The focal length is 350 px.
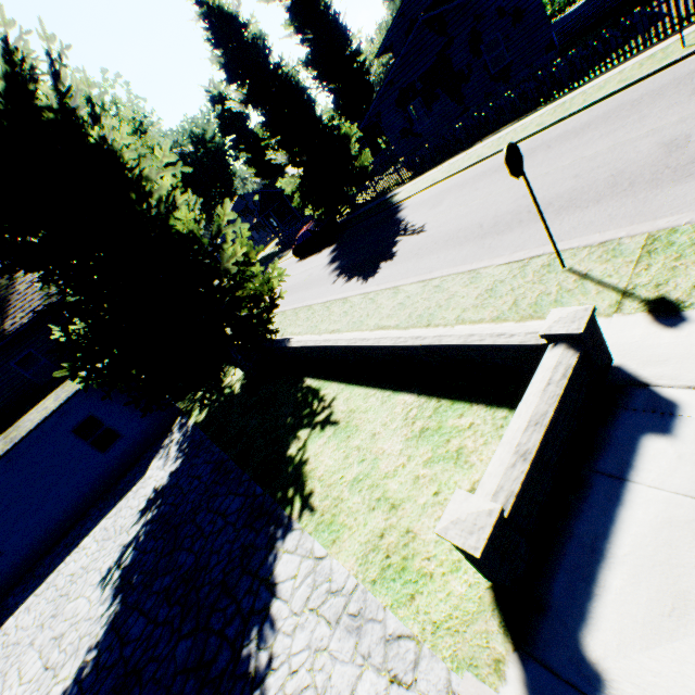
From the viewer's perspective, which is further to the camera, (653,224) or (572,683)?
(653,224)

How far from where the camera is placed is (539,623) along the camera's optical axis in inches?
113

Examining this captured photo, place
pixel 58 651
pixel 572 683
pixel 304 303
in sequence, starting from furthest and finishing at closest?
pixel 304 303 > pixel 58 651 > pixel 572 683

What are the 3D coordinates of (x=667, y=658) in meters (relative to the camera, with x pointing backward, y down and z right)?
(-2.35, 2.10, 2.16)

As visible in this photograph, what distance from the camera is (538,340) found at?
4.23m

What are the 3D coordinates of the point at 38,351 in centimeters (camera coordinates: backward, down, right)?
(-1644, 18, -1461)

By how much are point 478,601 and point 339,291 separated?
11769mm

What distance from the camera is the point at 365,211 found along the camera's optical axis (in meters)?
24.1

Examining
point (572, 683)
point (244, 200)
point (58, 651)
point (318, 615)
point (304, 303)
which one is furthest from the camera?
point (244, 200)

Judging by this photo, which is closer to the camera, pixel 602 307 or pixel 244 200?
pixel 602 307

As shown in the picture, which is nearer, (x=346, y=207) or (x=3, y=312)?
(x=3, y=312)

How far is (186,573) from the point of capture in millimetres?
6508

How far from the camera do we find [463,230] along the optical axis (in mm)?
10555

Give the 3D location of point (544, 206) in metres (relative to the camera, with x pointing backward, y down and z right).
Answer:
(-8.43, -3.41, 4.78)

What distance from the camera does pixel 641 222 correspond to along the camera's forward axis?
5.90 m

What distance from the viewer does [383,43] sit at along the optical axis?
28594 millimetres

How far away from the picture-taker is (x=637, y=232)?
557 centimetres

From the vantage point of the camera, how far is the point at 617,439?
3.53 m

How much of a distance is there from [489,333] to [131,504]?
11.7m

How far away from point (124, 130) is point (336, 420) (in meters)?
9.92

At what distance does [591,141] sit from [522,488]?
35.2 feet

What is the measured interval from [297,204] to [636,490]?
27.2 metres

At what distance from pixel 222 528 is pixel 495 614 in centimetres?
549
